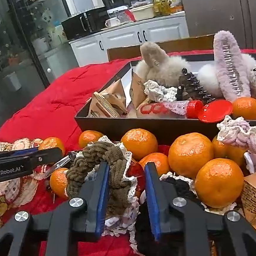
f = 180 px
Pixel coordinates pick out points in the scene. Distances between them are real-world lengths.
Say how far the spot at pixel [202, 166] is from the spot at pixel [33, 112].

43cm

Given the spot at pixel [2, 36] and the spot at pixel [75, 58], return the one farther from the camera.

The spot at pixel [75, 58]

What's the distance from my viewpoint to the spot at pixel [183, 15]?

129cm

